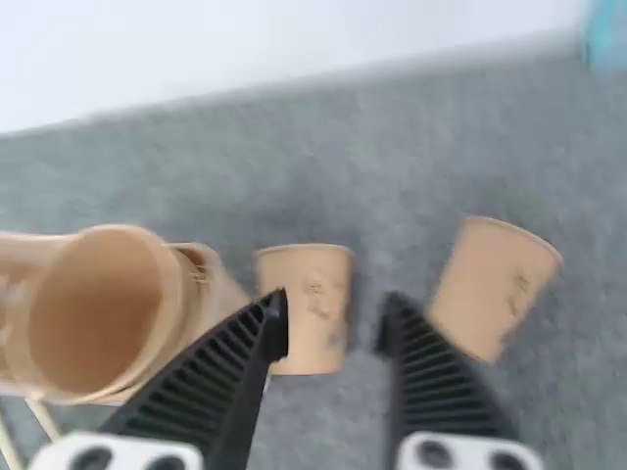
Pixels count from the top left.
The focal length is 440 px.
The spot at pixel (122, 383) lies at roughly 6.9 in from the camera.
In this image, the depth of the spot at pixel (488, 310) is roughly 11.3 in.
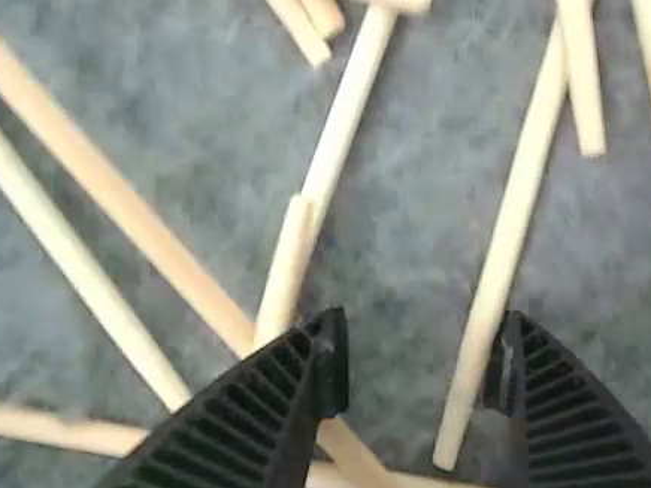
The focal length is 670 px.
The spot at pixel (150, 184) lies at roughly 5.2 in from the camera.
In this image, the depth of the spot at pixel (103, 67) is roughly 5.2 in.
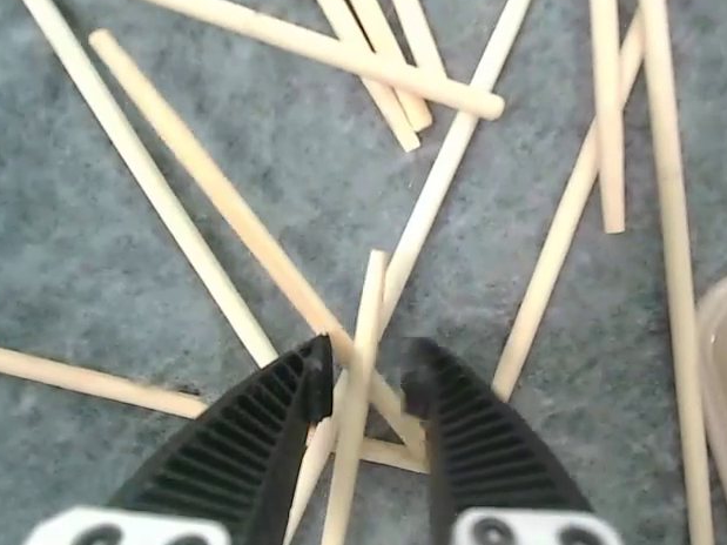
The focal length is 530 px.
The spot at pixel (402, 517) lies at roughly 5.5 in from the camera.
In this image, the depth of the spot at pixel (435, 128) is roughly 5.4 in.
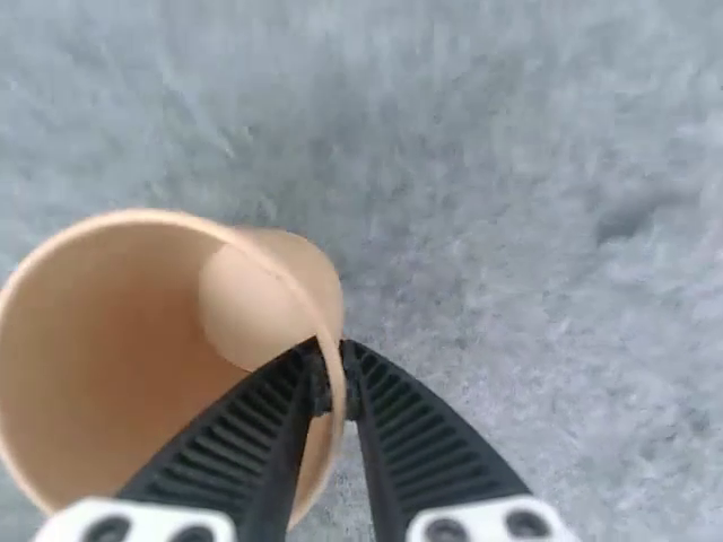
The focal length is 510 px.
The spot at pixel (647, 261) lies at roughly 9.7 in from the camera.
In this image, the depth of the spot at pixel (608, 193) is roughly 9.4 in.
